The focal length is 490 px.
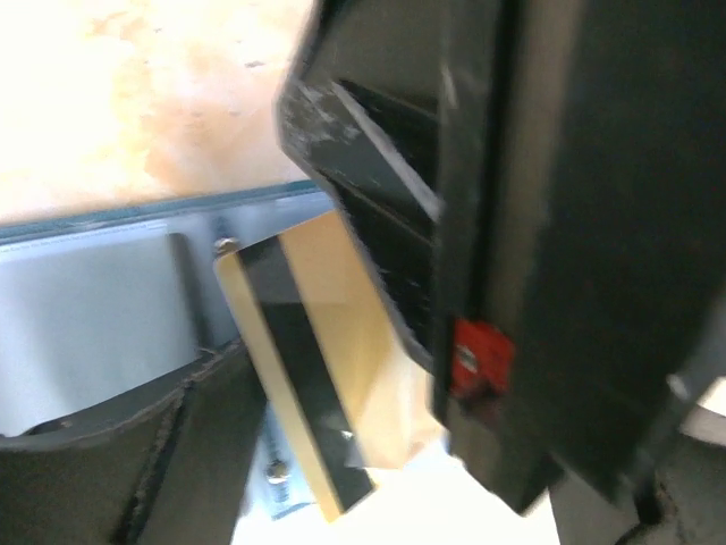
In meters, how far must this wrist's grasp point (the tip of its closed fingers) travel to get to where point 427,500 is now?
0.06

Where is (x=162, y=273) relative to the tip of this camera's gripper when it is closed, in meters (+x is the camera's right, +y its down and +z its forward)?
(-0.063, -0.019, -0.014)

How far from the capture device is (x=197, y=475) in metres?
0.09

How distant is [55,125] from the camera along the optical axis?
0.408ft

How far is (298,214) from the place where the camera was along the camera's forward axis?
0.14 meters

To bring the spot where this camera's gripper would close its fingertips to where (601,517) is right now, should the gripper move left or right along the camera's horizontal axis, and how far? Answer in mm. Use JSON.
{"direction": "right", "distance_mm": 34}

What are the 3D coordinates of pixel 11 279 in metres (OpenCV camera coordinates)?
(-0.087, 0.002, 0.126)

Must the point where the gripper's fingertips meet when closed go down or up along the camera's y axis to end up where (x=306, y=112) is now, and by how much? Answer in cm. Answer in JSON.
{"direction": "up", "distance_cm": 4.8}

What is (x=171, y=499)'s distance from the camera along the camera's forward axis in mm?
84

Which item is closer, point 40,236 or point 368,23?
point 368,23

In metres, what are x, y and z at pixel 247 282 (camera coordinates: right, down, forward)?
(-0.026, 0.002, 0.115)

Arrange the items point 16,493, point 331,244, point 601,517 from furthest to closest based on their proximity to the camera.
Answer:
1. point 331,244
2. point 601,517
3. point 16,493

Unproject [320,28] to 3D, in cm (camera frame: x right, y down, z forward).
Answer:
(-0.7, -3.8, 7.7)

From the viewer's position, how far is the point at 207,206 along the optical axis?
136 millimetres

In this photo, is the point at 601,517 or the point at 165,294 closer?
the point at 601,517

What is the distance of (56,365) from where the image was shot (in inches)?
5.12

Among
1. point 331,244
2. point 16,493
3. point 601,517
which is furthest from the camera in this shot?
point 331,244

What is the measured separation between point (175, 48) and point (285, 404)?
0.10 meters

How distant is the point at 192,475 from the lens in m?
0.09

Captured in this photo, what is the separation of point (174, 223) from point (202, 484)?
0.07 meters

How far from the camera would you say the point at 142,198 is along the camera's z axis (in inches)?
5.17

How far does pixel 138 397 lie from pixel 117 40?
91 millimetres

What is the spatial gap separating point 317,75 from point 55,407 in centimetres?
11.0

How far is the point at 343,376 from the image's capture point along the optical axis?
0.406 feet

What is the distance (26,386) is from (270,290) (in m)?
0.07

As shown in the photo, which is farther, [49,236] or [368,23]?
[49,236]
